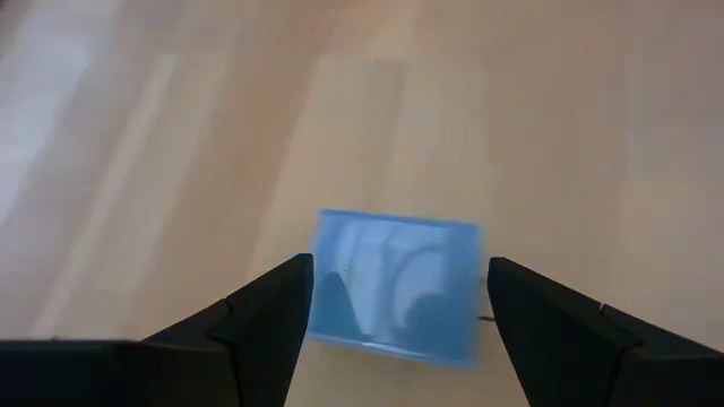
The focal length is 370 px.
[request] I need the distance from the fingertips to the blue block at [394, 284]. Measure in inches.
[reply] 0.3 inches.
